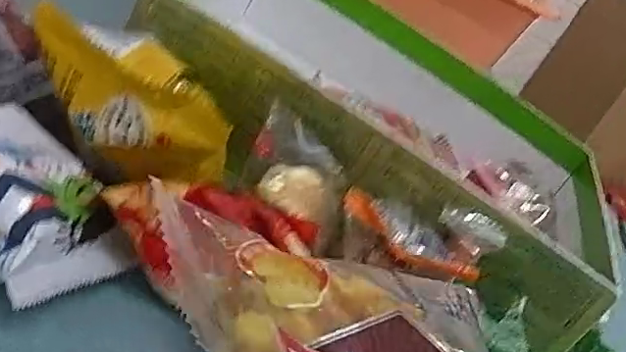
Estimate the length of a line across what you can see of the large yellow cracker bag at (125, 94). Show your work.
Physical size ≈ 4.8 cm
Opposite edges: (79, 137), (170, 54)
Size in pixels = √((170 - 79)² + (137 - 54)²) = 123 px
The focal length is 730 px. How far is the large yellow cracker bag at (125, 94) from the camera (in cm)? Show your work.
Depth = focal length × physical size / size in pixels = 730 × 4.8 / 123 = 28.5 cm
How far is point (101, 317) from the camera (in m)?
0.26
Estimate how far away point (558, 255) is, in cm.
32.6
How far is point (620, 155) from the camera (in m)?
0.99
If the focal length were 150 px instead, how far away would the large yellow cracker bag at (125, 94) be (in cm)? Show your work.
Depth = focal length × physical size / size in pixels = 150 × 4.8 / 123 = 5.9 cm
